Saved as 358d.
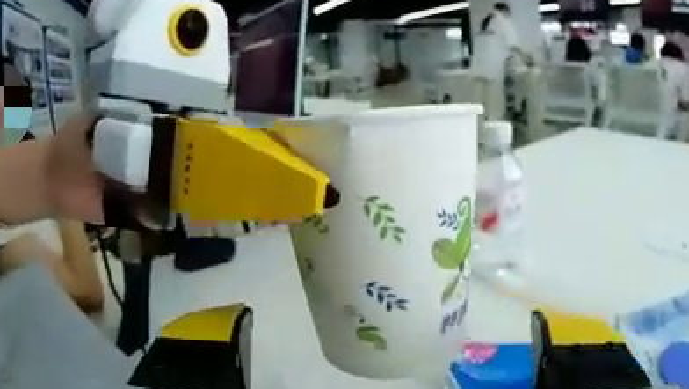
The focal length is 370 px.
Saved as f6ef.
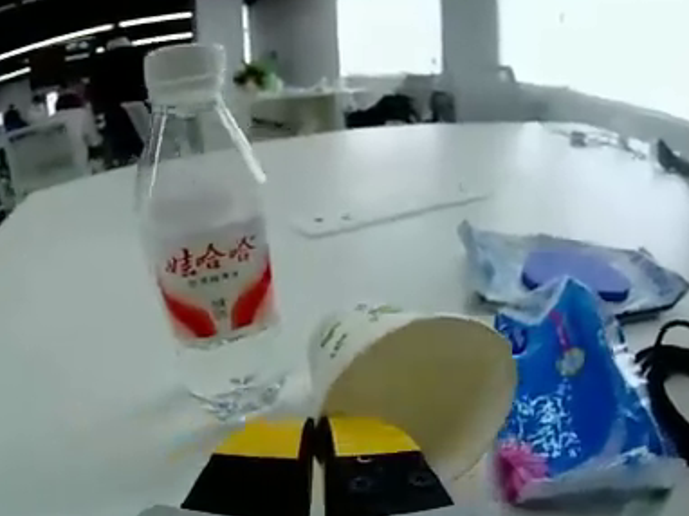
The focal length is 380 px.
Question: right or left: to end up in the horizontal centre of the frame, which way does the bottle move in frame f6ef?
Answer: right

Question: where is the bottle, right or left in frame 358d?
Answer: right

